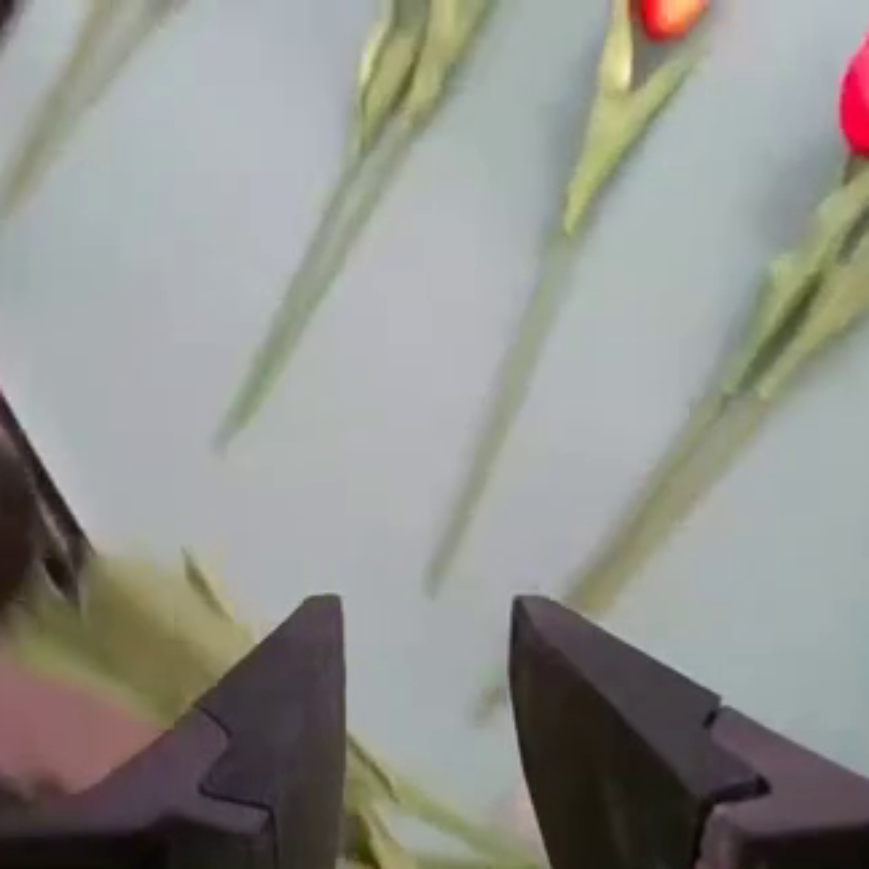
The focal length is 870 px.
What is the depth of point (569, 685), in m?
0.083
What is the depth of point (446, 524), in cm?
43.0
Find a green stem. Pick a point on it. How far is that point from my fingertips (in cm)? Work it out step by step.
Where the fingertips would meet: at (447, 632), depth ≈ 10.9 cm
Green stem: at (521, 360), depth ≈ 42.0 cm
Forward = object depth − fingertip depth = 42.0 − 10.9 = 31.1 cm
Right of the fingertips ≈ 6.6 cm
Down from the fingertips ≈ -7.8 cm
Total distance = √(forward² + right² + down²) = √(31.1² + 6.6² + (-7.8)²) = 32.7 cm
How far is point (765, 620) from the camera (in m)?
0.338
